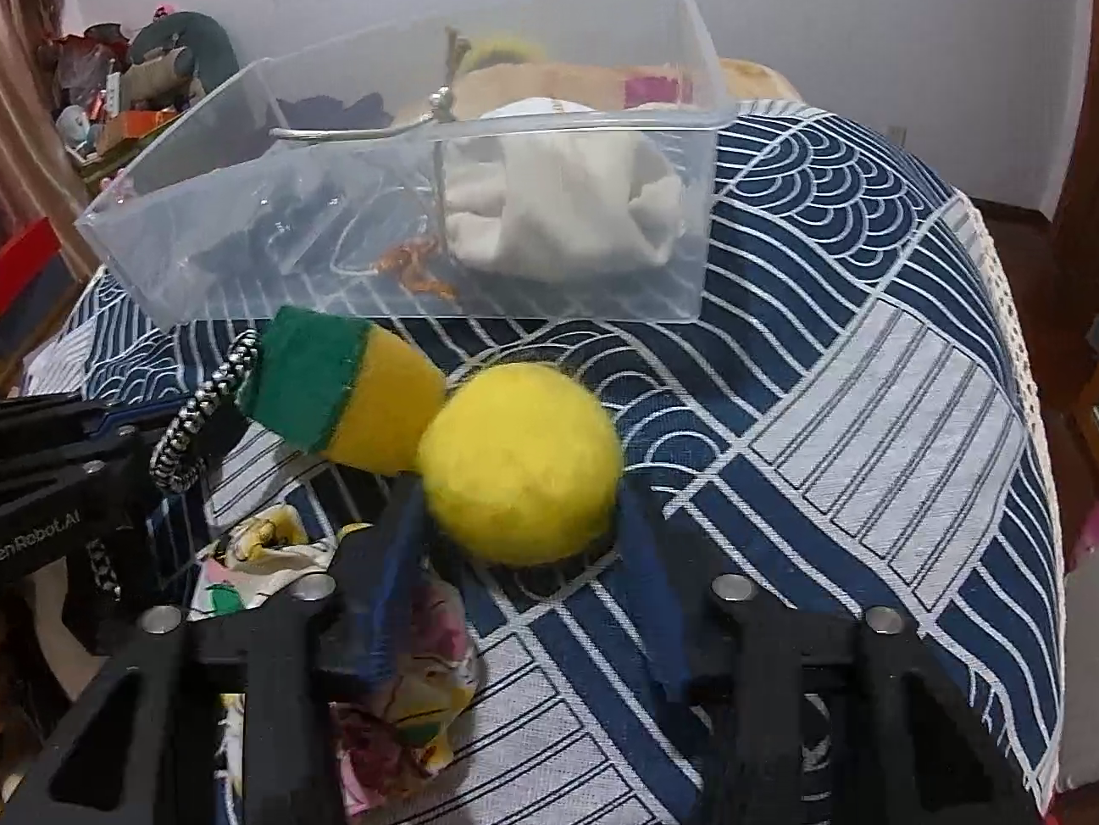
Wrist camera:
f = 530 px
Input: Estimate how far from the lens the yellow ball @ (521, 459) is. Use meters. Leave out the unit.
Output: 0.11
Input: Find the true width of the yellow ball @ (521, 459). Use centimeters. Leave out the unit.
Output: 5
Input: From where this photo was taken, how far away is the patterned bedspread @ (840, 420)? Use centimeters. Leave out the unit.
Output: 13
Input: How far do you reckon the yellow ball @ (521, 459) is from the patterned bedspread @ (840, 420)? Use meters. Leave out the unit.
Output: 0.09
